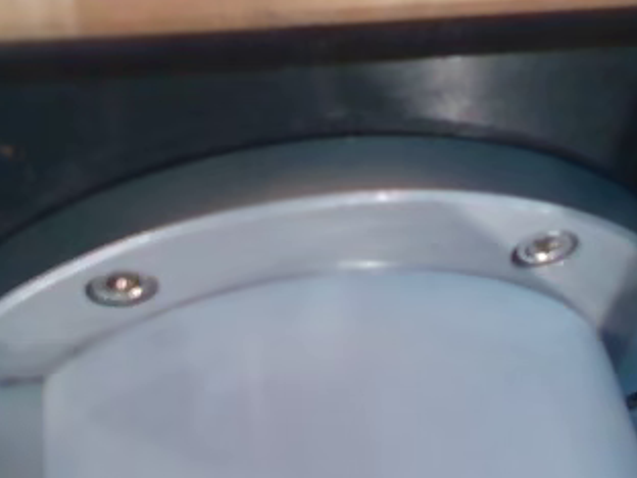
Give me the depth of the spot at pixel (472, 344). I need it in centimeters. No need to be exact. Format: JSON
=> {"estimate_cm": 15}
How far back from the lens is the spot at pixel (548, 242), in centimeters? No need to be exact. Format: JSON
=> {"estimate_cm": 15}
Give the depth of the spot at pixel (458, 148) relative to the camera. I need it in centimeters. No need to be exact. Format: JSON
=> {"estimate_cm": 14}
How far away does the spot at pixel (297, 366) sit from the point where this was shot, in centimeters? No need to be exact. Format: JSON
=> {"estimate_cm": 14}
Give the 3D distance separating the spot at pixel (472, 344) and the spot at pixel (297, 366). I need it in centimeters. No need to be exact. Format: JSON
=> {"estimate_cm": 2}
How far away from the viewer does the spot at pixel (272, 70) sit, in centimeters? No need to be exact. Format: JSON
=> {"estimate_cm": 13}
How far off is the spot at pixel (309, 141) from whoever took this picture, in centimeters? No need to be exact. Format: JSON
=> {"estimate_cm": 14}
